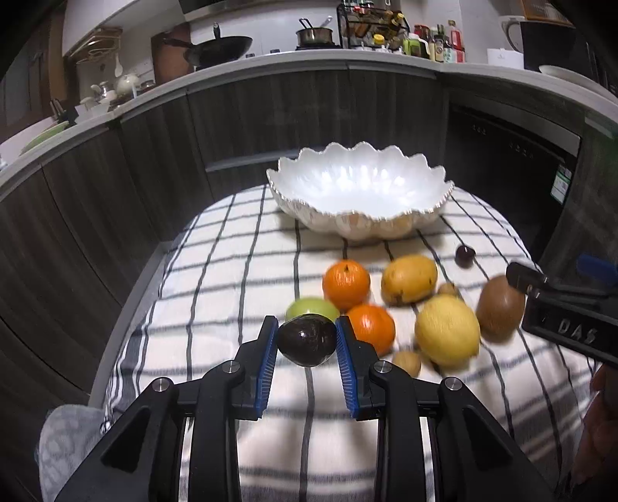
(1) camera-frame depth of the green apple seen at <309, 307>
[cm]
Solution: It's about 18.4 centimeters away.
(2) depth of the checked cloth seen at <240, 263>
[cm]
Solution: It's about 30.0 centimeters away.
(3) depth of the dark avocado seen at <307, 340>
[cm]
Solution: It's about 10.2 centimeters away.
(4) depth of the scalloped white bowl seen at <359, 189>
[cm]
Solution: It's about 41.7 centimeters away.
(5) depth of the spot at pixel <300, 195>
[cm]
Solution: It's about 39.5 centimeters away.
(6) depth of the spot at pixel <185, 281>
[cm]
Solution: It's about 28.1 centimeters away.
